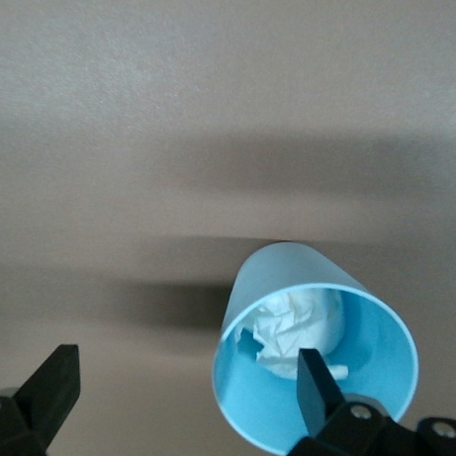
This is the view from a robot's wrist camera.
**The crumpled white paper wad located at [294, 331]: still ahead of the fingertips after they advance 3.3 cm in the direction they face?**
No

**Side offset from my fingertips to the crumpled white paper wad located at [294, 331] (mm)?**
50 mm right

